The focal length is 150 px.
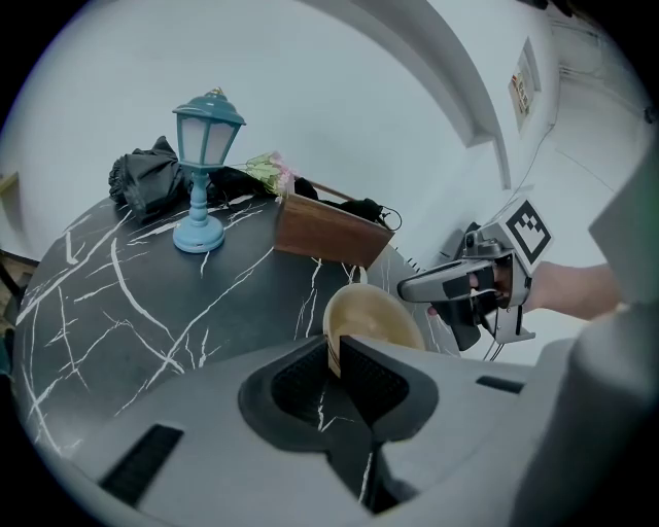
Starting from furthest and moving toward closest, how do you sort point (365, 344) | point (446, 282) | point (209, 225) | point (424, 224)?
point (424, 224)
point (209, 225)
point (446, 282)
point (365, 344)

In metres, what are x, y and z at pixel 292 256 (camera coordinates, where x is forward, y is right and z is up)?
(0.252, -0.063, 0.006)

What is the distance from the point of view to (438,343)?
24.4cm

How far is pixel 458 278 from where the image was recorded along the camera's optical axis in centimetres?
13.1

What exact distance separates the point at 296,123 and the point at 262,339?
1.856ft

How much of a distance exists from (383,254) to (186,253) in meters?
0.428

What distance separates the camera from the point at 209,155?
115 millimetres

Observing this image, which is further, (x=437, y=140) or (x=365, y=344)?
(x=437, y=140)

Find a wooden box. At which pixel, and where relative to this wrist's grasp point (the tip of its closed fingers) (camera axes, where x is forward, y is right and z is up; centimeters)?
(332, 233), offset (13.7, -0.7, 9.8)

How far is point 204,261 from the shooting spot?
0.550ft

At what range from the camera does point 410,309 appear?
288 mm

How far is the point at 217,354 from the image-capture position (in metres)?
0.108

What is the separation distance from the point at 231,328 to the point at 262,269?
93 millimetres

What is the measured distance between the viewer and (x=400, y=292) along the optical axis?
17.4 centimetres

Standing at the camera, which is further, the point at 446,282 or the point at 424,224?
the point at 424,224

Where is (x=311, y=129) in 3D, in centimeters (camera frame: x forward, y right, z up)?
(40.9, -6.4, 42.5)

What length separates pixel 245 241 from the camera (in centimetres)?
22.9

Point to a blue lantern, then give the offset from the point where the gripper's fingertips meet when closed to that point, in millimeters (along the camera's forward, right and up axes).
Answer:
(203, 171), offset (18, -149, 152)

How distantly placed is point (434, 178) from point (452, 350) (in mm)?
821
